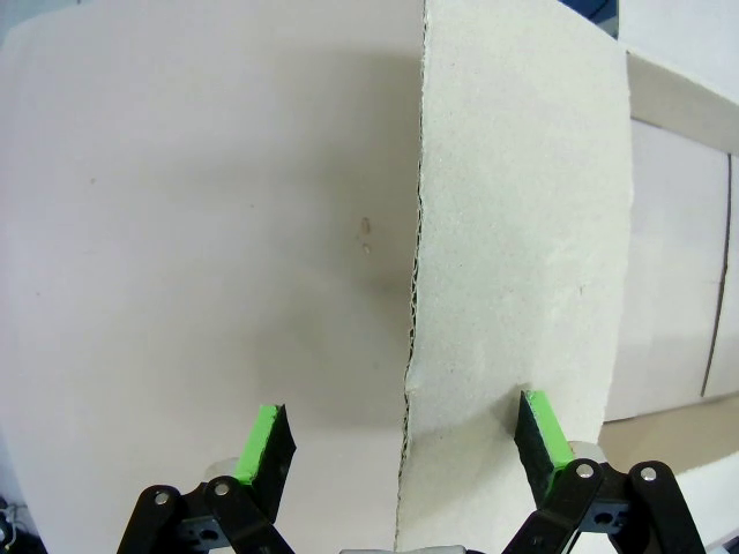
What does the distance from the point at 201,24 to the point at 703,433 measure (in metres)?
0.497

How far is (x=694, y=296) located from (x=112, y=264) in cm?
46.1

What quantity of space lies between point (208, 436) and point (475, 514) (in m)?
0.200

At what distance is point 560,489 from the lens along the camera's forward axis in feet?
0.284

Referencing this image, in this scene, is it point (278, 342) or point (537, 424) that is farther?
point (278, 342)

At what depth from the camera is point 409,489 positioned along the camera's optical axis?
0.140 meters

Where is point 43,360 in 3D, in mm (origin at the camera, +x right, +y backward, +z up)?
(-255, -243, -48)

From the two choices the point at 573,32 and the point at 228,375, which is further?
the point at 228,375

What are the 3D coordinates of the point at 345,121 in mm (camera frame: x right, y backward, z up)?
(-20, -245, 111)

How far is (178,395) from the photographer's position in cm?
26.1

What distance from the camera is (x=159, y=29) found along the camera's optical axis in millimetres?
217

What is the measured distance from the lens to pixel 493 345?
0.137 m

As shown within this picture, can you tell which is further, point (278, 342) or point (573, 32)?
point (278, 342)

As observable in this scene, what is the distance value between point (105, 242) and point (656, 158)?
41.3 centimetres

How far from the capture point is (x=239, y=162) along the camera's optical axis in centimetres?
24.2

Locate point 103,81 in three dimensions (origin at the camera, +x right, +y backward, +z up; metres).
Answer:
(-0.191, -0.218, 0.151)

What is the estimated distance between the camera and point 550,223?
13.7 centimetres

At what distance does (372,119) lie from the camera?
0.247 m

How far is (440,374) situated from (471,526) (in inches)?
2.85

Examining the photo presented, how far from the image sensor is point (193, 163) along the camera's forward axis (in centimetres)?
23.8

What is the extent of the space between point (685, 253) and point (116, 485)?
508 millimetres
